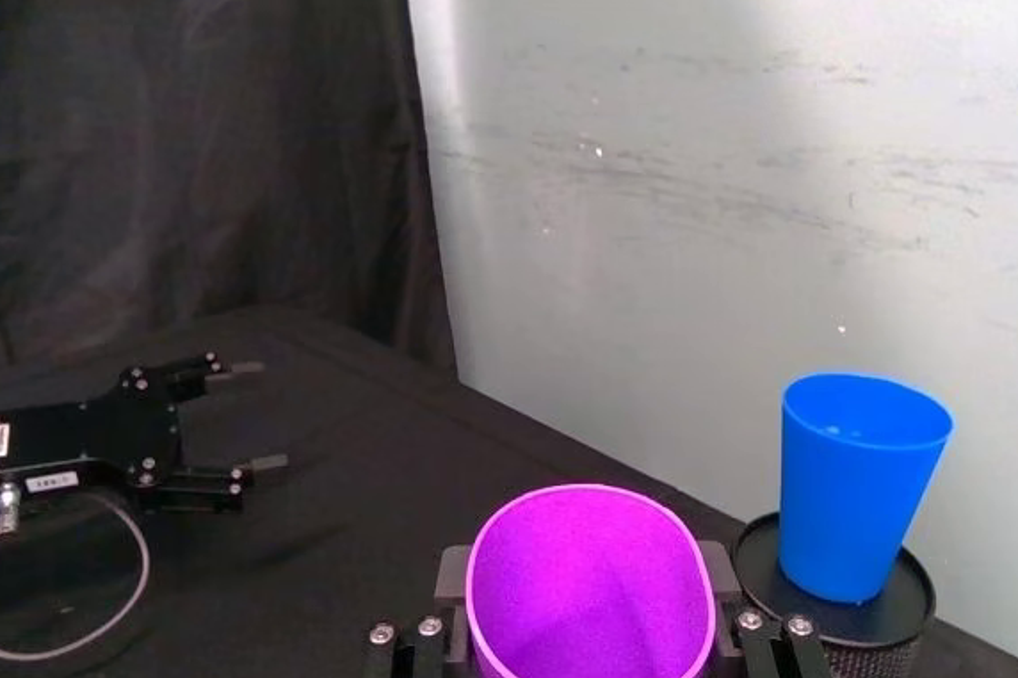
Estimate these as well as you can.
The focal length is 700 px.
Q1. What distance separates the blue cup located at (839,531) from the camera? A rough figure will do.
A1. It's 28 centimeters away.

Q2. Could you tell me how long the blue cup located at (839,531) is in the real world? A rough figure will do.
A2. It's 10 centimeters long.

